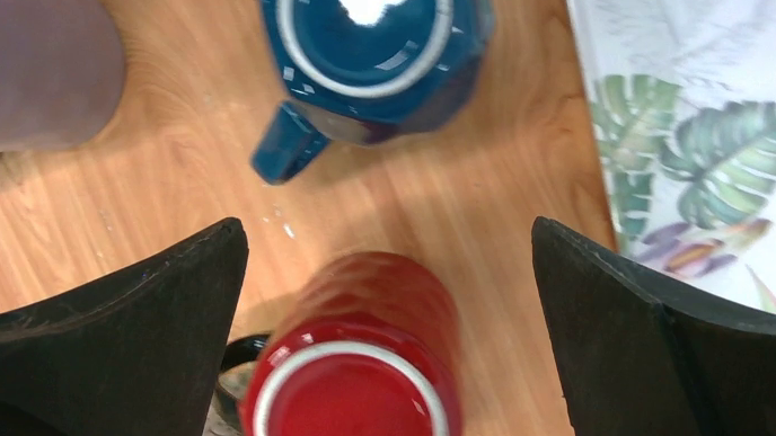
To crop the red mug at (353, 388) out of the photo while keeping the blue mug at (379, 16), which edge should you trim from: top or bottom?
Bottom.

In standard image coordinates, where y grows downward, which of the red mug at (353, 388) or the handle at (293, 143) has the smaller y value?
The handle.

